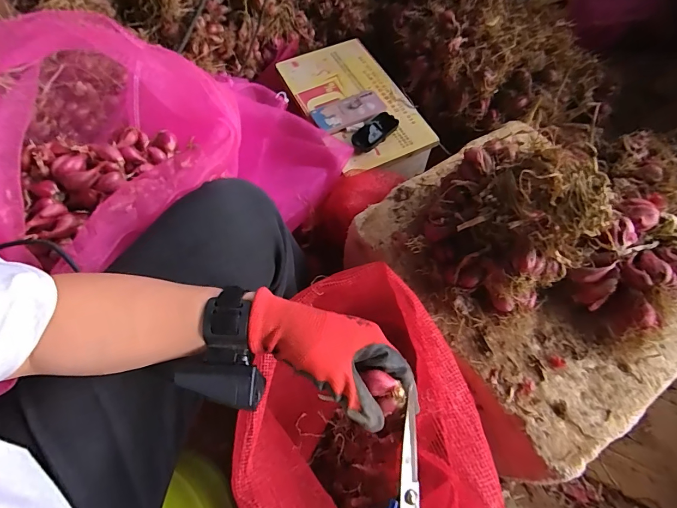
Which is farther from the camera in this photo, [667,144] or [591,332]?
[667,144]

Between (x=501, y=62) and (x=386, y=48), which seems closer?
(x=501, y=62)

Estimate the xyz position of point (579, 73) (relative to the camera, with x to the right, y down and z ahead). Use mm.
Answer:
(633, -473, 990)

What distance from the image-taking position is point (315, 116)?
870 millimetres

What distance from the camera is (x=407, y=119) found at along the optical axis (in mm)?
879

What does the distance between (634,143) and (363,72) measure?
0.632 meters

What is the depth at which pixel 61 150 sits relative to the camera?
0.488 m

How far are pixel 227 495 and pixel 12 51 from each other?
69.0cm

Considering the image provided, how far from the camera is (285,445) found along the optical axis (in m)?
0.521

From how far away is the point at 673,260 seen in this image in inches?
18.89

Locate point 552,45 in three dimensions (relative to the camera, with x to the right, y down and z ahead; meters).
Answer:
(0.570, -0.554, 1.003)

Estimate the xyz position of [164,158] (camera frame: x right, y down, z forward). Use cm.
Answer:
(-25.1, -13.8, 54.6)

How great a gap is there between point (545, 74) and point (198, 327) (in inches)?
42.54

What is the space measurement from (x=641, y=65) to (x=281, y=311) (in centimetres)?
170.4

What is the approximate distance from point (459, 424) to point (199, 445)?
1.841 feet

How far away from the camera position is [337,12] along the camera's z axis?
3.555 feet

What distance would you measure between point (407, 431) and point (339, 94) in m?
0.798

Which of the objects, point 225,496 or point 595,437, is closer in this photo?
point 595,437

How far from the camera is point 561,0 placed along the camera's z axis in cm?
138.7

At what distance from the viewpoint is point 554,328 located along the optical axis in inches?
20.61

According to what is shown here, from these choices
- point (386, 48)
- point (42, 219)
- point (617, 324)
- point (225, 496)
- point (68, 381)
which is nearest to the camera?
point (68, 381)

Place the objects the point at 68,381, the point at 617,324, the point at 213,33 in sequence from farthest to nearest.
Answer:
the point at 213,33, the point at 617,324, the point at 68,381

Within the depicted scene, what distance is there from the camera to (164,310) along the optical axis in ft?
0.984
